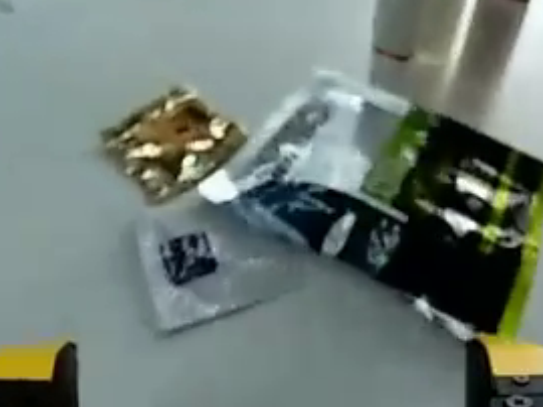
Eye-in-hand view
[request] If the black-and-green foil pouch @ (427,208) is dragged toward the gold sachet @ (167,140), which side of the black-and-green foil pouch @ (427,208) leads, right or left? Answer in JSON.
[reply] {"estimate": "left"}
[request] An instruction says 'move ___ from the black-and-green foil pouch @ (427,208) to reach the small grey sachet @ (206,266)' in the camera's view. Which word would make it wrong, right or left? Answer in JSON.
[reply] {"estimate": "right"}
